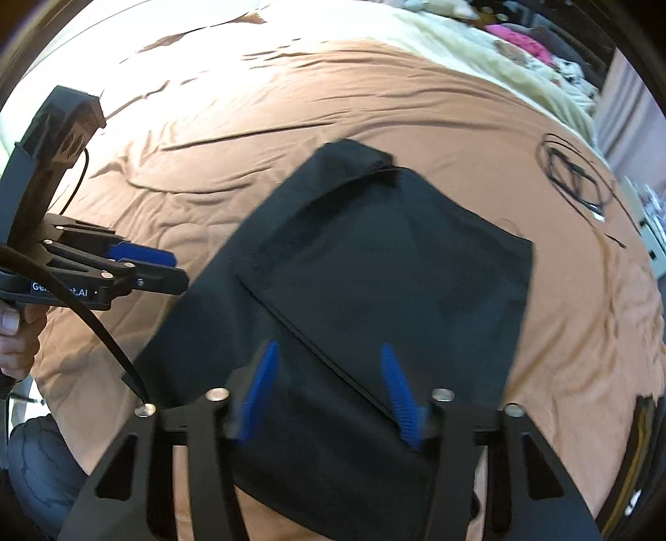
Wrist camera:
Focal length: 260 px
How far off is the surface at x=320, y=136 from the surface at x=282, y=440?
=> 35.7 cm
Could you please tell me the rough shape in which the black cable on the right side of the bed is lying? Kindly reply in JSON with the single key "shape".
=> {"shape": "coiled loop"}
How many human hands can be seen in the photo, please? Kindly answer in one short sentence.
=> There is one hand, partly visible at the left edge.
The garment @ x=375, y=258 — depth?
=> 21.4 cm
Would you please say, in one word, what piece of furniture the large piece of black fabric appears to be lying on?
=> Bed
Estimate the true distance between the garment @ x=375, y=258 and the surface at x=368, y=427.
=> 13.0 cm
